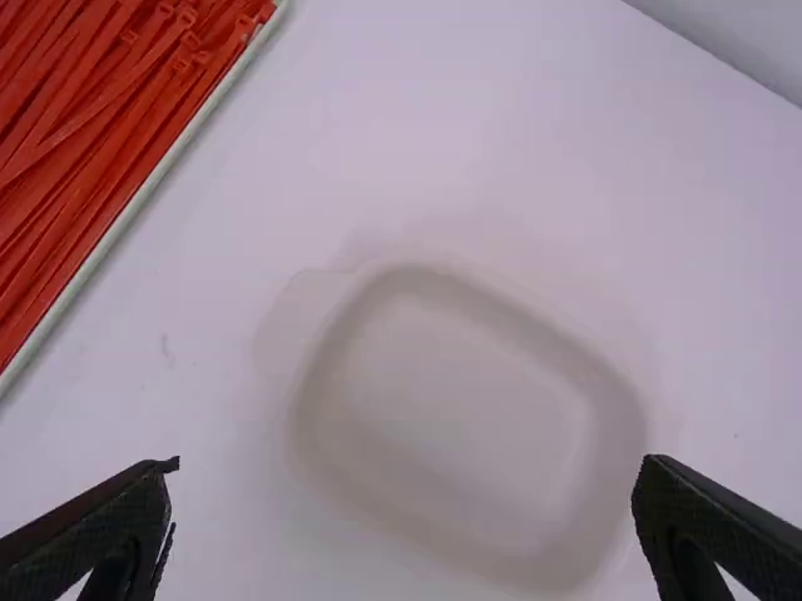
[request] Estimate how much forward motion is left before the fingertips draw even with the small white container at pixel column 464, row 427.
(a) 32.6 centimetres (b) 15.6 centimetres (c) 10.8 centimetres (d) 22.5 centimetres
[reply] b
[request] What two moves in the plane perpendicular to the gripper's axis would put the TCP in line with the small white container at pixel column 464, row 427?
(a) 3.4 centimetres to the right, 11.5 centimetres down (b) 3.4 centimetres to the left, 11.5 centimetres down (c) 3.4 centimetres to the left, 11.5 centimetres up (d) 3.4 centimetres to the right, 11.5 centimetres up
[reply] a
